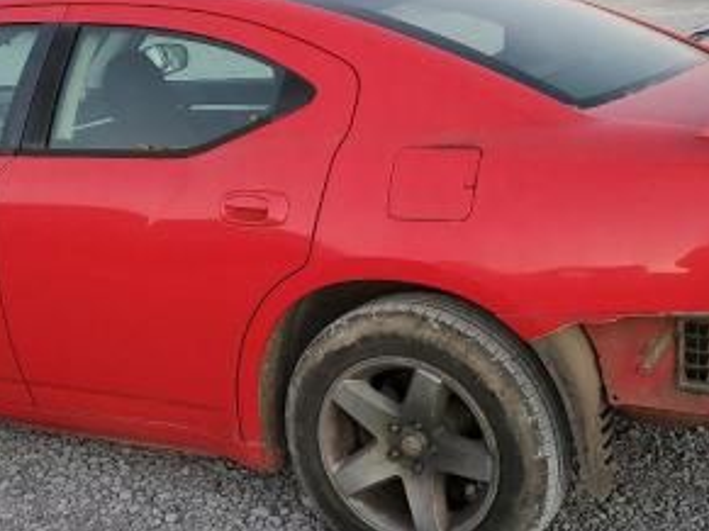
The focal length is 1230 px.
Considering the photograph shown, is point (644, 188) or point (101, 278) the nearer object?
point (644, 188)

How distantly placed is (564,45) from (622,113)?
1.76ft

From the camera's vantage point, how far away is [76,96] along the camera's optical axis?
11.8 ft

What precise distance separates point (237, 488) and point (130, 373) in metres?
0.57

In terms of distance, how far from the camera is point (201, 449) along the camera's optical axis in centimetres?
355

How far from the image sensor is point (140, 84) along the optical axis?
3508 millimetres

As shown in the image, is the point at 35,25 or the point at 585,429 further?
the point at 35,25

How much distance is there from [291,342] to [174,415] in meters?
0.46

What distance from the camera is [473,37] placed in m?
3.35

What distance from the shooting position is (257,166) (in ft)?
10.5

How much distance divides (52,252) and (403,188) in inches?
44.2

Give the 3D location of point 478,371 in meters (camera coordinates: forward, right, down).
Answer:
(2.98, 0.30, 0.26)

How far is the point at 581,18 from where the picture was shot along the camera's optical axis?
391cm

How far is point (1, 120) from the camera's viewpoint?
12.1ft

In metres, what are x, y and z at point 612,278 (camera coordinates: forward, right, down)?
(2.79, 0.58, 0.03)

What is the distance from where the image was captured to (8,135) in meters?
3.65

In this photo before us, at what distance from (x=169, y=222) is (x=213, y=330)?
1.04 feet

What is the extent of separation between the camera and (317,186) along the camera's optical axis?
10.2 ft

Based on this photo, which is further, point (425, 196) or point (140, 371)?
point (140, 371)

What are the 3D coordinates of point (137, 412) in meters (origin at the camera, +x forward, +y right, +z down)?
(3.59, -0.64, 0.44)

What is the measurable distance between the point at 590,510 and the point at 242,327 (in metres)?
1.16
